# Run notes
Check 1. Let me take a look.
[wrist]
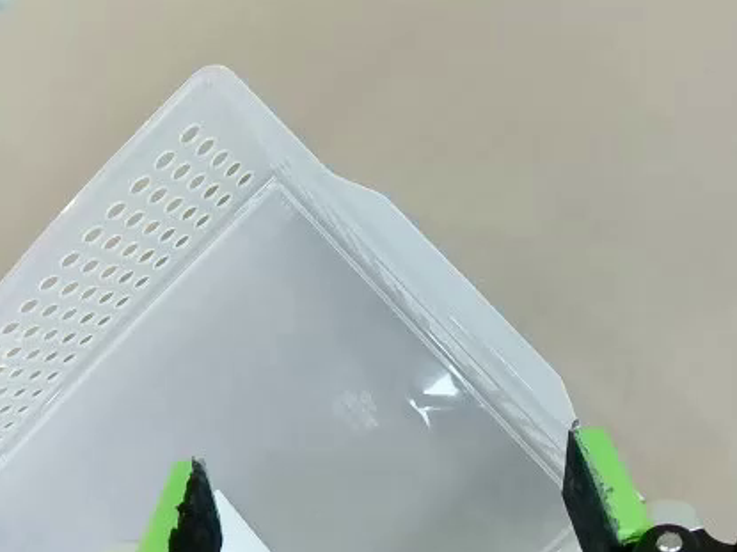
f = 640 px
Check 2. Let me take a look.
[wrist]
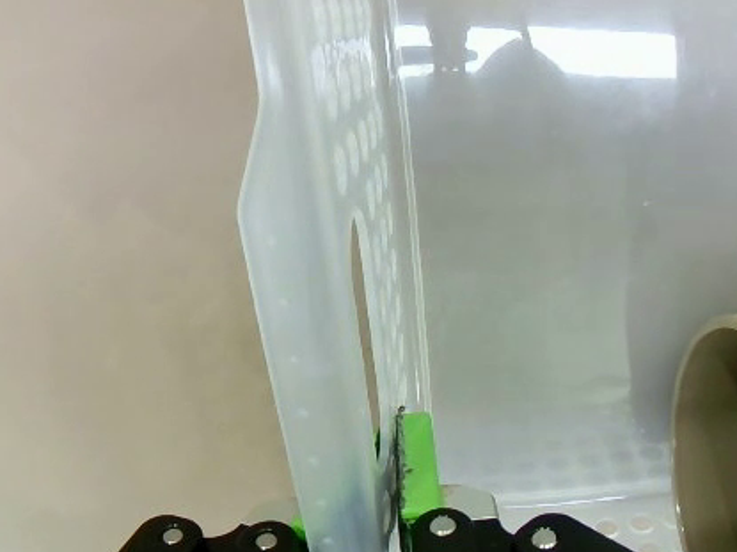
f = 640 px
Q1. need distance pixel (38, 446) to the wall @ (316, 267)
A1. 191 mm

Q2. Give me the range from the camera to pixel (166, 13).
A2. 152 mm

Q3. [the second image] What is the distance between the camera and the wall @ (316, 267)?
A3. 91 mm

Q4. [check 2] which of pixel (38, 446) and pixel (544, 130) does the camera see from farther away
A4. pixel (38, 446)

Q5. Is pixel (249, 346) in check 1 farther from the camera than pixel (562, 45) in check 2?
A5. yes

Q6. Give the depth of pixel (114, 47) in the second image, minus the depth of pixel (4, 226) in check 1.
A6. -116 mm

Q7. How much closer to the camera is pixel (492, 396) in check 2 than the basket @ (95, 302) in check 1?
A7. 40 mm

